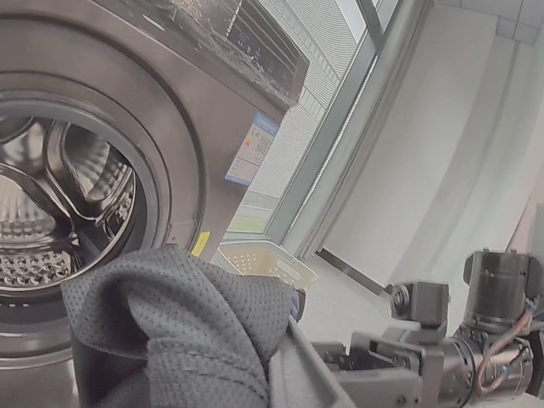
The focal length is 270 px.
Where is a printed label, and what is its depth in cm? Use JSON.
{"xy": [260, 136], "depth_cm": 43.5}
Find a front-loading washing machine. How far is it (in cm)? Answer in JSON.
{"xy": [63, 90], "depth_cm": 22.6}
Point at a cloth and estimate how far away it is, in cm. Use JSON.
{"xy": [208, 330], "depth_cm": 6.1}
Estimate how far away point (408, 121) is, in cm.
224.8
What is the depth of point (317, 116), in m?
2.098
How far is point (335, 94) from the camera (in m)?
2.155
